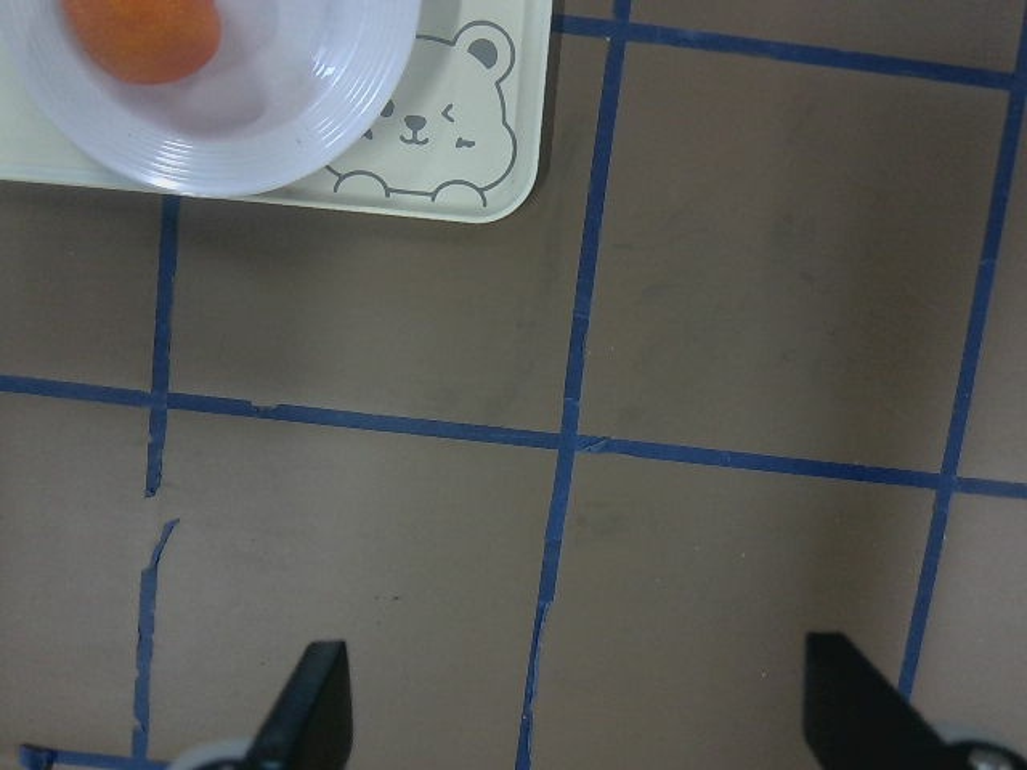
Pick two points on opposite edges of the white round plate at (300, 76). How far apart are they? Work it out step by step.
Physical size ≈ 19.6 cm
Edge pixels: (34, 98), (387, 98)
Size in pixels = 387 - 34 = 353 px
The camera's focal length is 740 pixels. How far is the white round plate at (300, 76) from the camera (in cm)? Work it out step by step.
Depth = focal length · physical size / size in pixels = 740 · 19.6 / 353 = 41.1 cm
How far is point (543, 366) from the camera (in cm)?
44.5
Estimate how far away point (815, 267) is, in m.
0.441
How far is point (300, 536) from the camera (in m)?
0.450
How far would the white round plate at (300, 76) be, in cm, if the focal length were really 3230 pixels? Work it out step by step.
Depth = focal length · physical size / size in pixels = 3230 · 19.6 / 353 = 179.3 cm
